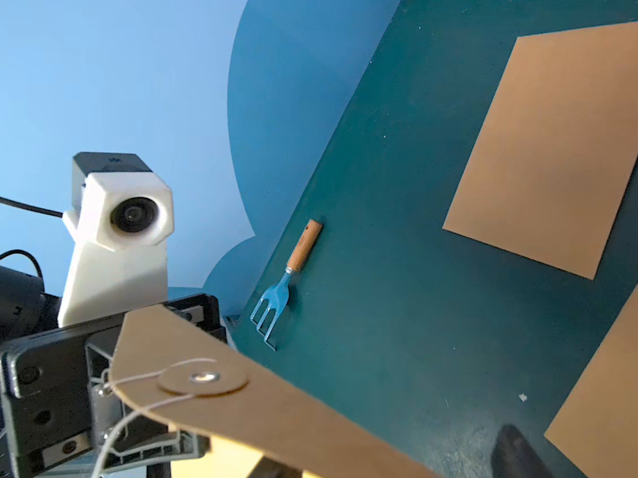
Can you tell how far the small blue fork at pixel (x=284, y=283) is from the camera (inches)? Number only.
25
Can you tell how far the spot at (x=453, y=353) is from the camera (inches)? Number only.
15
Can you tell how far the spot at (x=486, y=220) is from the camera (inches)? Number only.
15
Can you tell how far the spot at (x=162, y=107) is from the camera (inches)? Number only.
25
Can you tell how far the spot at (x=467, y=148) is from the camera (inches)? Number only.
17
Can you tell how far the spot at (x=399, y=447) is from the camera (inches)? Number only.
15
